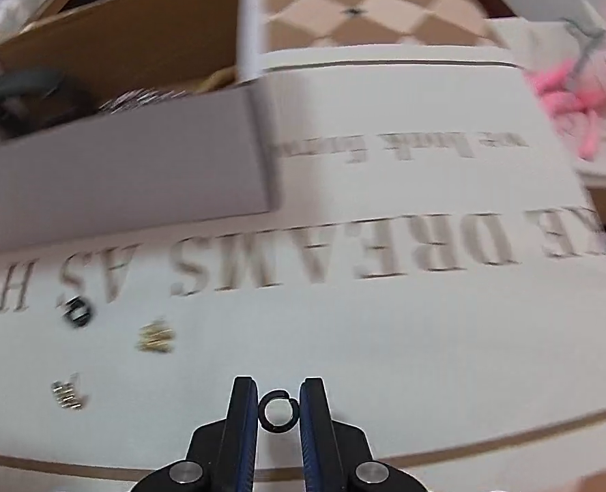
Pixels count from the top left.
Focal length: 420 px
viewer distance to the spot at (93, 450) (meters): 0.14
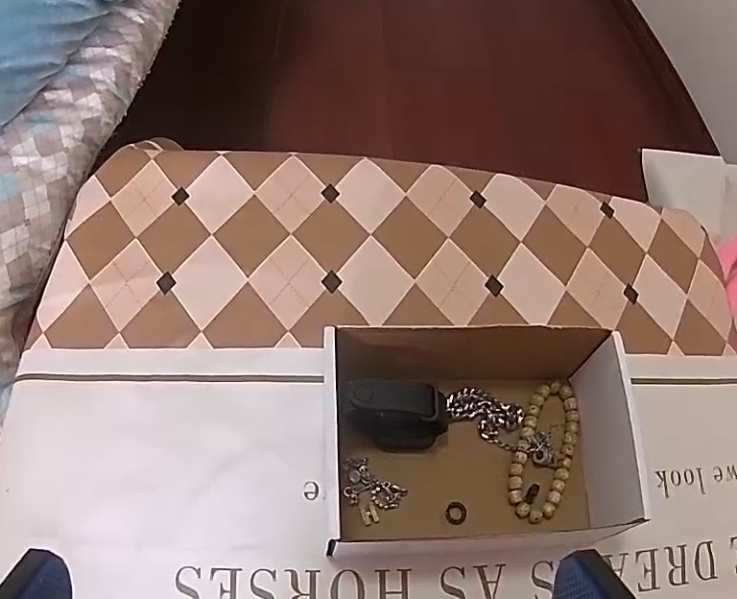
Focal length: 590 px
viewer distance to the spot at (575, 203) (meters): 0.49
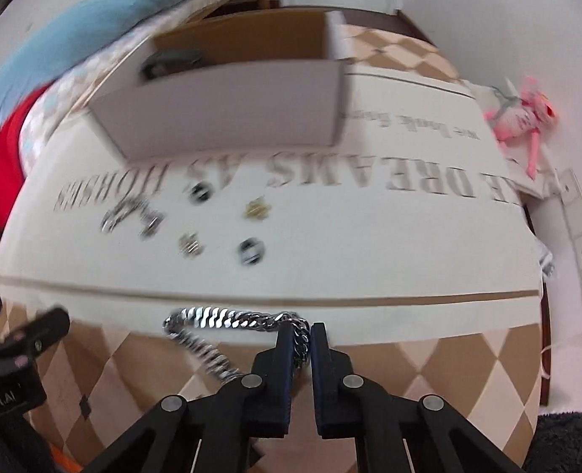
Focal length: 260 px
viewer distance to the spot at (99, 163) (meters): 0.18
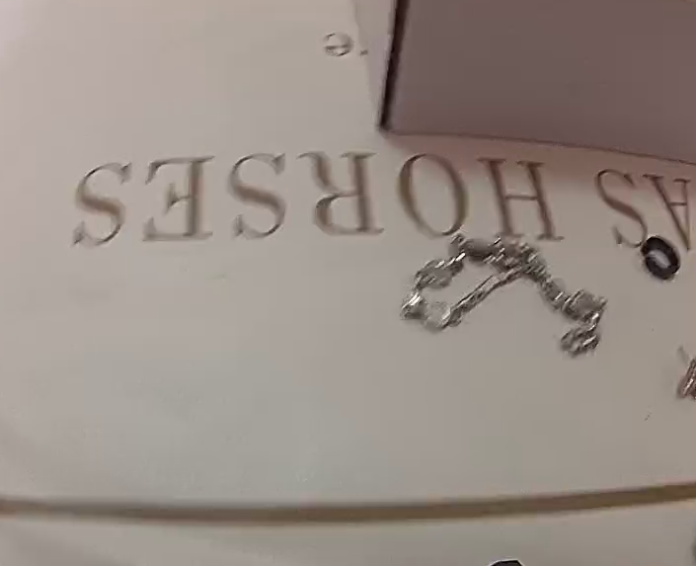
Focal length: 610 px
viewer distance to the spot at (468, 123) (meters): 0.18
